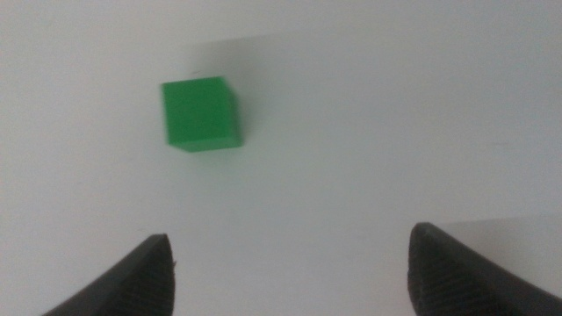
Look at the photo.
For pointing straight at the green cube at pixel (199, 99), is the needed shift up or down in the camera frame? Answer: It has to go up to point at the green cube at pixel (199, 99).
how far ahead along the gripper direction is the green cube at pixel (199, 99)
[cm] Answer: 17.4 cm ahead.
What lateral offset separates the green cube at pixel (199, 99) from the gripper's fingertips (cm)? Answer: Roughly 6.0 cm to the left for the green cube at pixel (199, 99).
